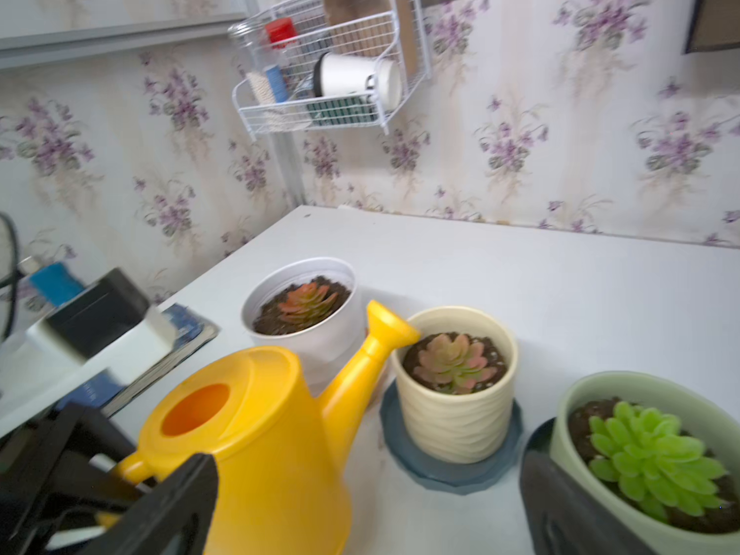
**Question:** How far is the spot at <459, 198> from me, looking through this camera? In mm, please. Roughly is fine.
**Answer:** 704 mm.

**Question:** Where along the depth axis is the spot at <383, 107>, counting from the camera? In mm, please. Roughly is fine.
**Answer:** 509 mm.

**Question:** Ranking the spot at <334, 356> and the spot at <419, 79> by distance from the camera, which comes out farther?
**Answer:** The spot at <419, 79>.

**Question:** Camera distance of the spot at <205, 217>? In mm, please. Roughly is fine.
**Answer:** 730 mm.

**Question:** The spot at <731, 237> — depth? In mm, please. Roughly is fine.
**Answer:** 511 mm.

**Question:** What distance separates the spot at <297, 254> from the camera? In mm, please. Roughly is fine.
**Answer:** 684 mm.

